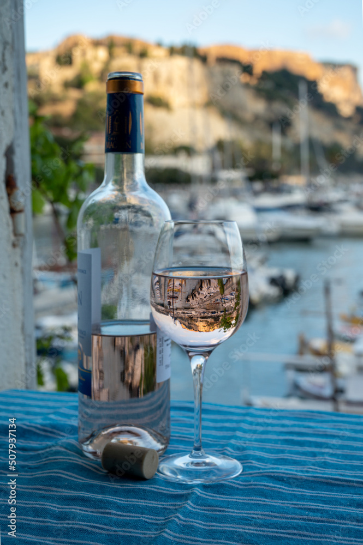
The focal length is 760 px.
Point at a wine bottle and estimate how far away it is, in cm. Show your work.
Location: (120, 290)
Edges: (120, 72), (120, 440)
Span in pixels = 440 - 72 = 368 px
Real span: about 30.2 cm
Distance = focal length * real span / span in pixels = 760 * 30.2 / 368 = 62.4 cm
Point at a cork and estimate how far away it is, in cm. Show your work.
Location: (129, 460)
Edges: (101, 455), (157, 465)
Span in pixels = sqrt((157 - 101)^2 + (465 - 455)^2) = 57 px
Real span: about 4.2 cm
Distance = focal length * real span / span in pixels = 760 * 4.2 / 57 = 56.0 cm
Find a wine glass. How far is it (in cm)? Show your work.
Location: (198, 320)
Edges: (198, 222), (198, 482)
Span in pixels = 482 - 222 = 260 px
Real span: about 19.8 cm
Distance = focal length * real span / span in pixels = 760 * 19.8 / 260 = 57.9 cm
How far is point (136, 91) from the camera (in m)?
0.60
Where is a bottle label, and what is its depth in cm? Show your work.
Location: (87, 309)
Edges: (82, 393), (90, 249)
Span in pixels = sqrt((90 - 82)^2 + (393 - 249)^2) = 144 px
Real span: about 11.8 cm
Distance = focal length * real span / span in pixels = 760 * 11.8 / 144 = 62.3 cm
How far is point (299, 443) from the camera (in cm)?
64.1
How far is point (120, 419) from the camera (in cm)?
61.9
